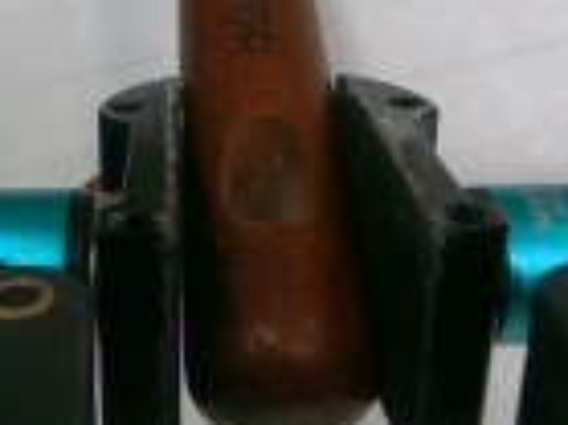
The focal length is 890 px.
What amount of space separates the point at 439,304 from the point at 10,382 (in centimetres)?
3.8

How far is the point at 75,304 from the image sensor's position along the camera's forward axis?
0.068 meters

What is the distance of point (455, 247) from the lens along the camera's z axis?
0.078 metres

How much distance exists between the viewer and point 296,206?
3.82 inches

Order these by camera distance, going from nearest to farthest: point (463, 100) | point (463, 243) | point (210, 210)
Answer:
point (463, 243), point (210, 210), point (463, 100)

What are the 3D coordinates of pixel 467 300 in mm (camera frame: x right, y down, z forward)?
(15, 7, 80)

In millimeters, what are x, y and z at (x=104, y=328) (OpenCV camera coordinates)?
(-16, 10, 79)

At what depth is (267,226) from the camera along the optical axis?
3.75 inches

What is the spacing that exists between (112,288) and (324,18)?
136mm

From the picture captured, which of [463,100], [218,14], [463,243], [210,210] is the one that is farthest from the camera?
[463,100]

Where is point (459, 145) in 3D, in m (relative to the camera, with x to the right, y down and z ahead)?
(0.036, -0.015, 0.191)

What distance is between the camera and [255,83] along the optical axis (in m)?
0.114

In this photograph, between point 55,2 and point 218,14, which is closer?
point 218,14

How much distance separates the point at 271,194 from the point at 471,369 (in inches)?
1.11

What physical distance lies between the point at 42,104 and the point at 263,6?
79 mm

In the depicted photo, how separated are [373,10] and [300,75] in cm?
9.2

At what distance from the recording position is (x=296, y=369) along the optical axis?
0.291ft

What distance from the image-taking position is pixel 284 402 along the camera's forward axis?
0.293 ft

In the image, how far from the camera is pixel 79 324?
0.217 ft

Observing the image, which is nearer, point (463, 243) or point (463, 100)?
point (463, 243)

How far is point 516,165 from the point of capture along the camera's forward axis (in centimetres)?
19.0
